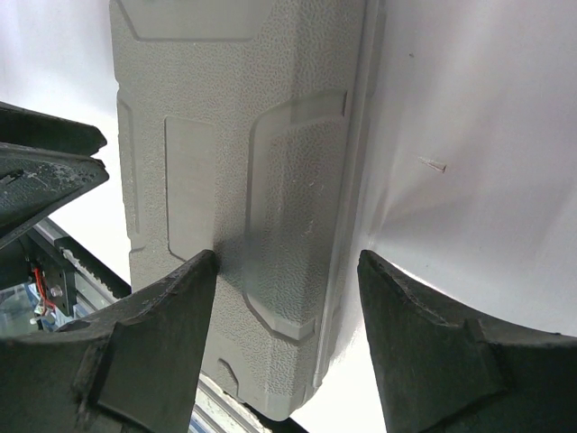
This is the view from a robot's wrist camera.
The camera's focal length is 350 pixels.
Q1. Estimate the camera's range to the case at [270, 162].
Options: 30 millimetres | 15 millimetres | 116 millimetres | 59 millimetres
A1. 116 millimetres

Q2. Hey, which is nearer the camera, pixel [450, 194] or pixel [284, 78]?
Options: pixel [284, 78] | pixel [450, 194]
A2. pixel [284, 78]

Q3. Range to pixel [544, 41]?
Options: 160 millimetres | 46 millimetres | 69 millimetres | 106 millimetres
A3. 106 millimetres

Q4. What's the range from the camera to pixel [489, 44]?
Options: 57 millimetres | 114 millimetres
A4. 114 millimetres

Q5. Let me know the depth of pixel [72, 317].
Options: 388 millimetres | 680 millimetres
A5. 388 millimetres

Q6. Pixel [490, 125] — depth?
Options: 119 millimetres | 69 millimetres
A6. 119 millimetres

